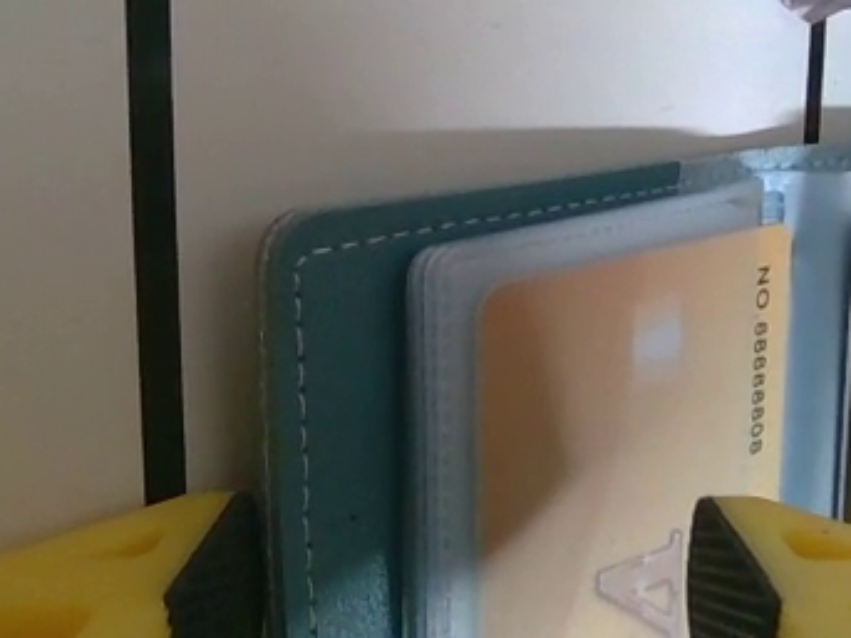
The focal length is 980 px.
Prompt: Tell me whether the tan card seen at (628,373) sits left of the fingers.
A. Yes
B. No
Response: B

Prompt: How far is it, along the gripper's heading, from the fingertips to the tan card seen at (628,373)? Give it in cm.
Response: 1.9 cm

